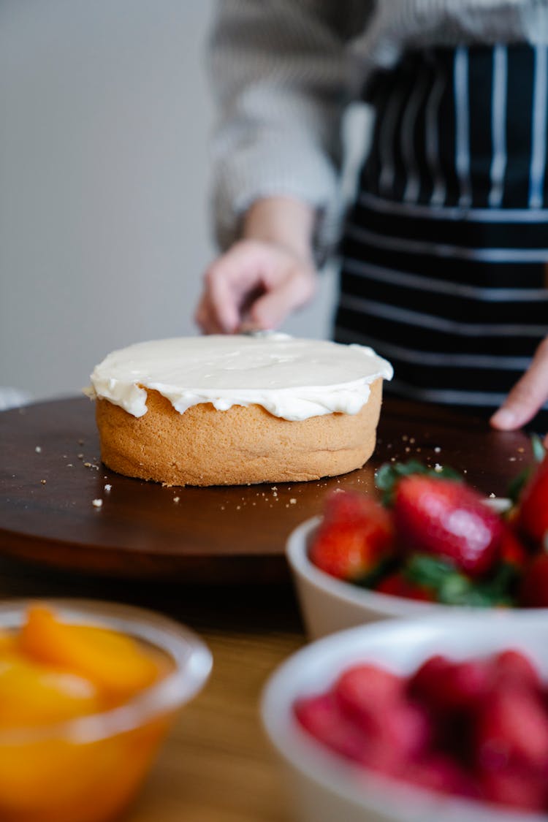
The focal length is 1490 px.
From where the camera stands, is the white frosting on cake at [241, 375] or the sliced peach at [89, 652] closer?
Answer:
The sliced peach.
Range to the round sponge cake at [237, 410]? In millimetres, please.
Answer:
911 millimetres.
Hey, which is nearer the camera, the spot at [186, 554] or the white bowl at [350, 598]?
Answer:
The white bowl at [350, 598].
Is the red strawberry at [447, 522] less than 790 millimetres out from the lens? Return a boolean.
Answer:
True
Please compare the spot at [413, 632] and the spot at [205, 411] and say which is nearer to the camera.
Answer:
The spot at [413, 632].
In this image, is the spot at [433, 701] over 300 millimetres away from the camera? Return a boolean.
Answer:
True
